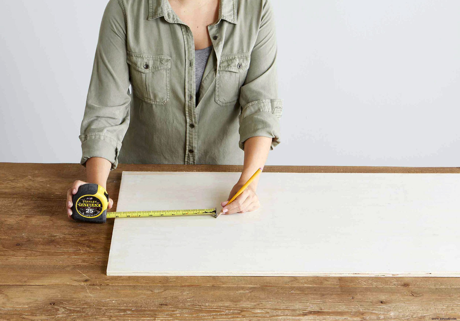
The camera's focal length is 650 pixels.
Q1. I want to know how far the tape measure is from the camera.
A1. 1.37 m

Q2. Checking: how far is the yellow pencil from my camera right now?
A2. 1.42 m

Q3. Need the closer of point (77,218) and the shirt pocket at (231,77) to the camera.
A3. point (77,218)

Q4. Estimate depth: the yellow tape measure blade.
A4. 1.40 m

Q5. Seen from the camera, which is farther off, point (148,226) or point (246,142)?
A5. point (246,142)

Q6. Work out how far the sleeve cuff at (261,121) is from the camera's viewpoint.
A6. 1.55 m

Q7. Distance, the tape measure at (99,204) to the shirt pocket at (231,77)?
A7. 0.47 m

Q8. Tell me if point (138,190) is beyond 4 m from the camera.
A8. no

